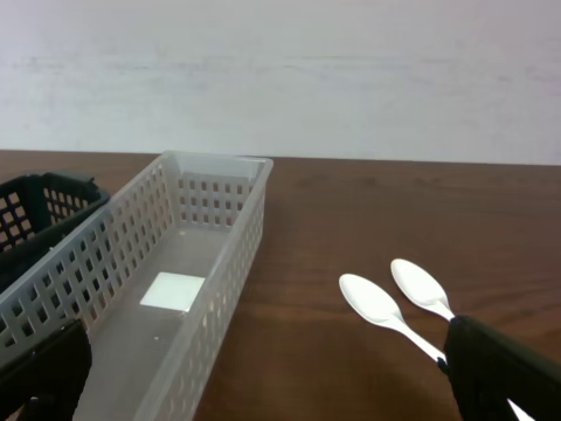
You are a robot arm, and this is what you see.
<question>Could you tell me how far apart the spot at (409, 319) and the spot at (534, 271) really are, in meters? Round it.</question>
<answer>~0.16 m</answer>
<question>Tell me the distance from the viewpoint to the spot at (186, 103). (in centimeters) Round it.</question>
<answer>~57 cm</answer>
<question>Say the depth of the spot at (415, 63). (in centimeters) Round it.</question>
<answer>~51 cm</answer>
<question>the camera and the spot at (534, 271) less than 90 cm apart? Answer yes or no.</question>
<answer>Yes</answer>
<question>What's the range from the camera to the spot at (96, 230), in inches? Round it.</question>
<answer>~12 in</answer>
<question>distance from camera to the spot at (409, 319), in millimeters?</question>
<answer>~328 mm</answer>
